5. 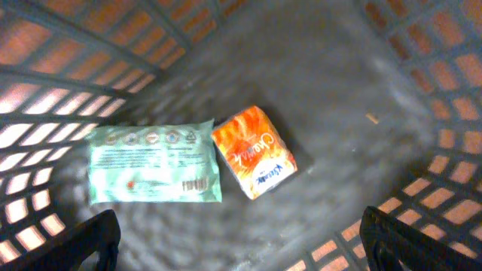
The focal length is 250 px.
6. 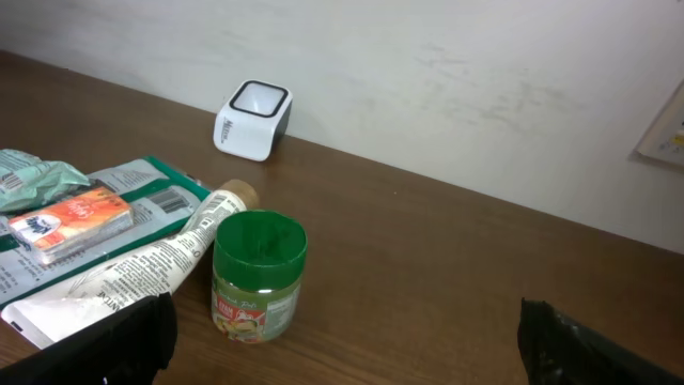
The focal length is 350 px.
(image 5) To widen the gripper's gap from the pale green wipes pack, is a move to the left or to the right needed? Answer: Right
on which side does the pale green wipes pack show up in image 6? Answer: Left
